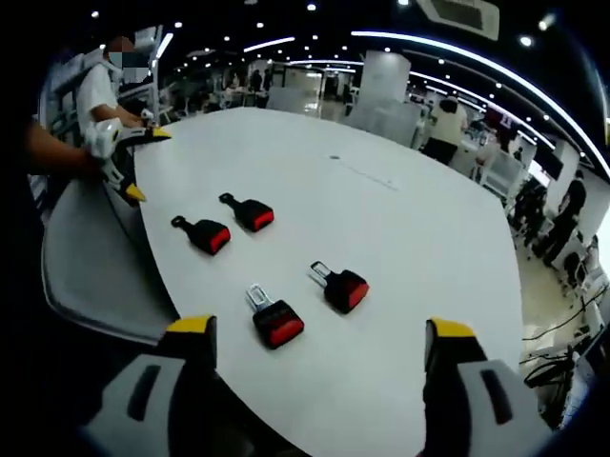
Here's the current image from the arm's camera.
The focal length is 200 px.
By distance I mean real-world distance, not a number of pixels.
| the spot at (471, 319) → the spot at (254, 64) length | 551.5 centimetres |
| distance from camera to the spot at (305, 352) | 20.6 centimetres |
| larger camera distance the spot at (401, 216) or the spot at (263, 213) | The spot at (401, 216) |
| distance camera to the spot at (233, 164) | 56.7 centimetres |
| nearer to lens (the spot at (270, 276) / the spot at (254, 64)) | The spot at (270, 276) |
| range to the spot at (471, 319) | 23.5 centimetres |
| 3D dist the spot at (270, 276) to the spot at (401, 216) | 31.5 centimetres |
